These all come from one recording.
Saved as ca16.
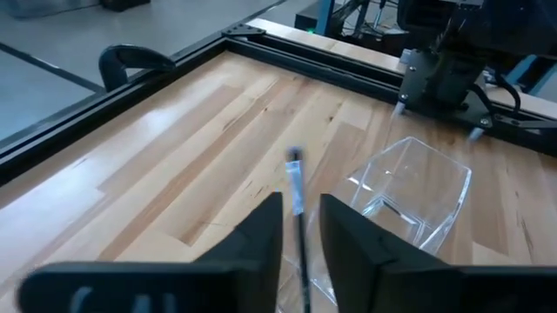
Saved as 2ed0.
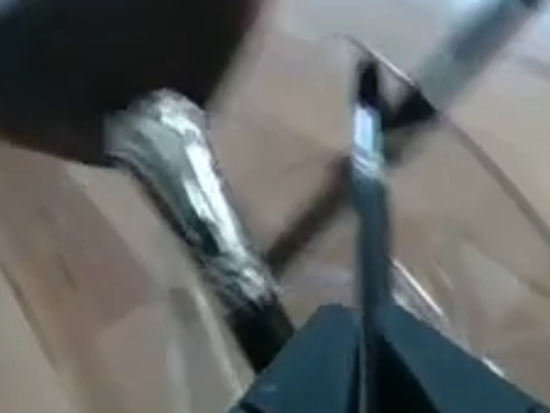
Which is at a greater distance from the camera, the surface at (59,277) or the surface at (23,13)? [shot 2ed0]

the surface at (59,277)

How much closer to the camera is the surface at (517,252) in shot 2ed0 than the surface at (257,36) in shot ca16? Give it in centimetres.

26.7 cm

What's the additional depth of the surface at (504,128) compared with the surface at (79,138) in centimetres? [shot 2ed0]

14.7 cm

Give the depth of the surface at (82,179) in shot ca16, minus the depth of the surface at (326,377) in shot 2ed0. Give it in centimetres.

18.9 cm

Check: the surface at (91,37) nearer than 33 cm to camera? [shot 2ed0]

yes

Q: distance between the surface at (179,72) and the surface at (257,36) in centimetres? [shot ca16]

17.4 cm

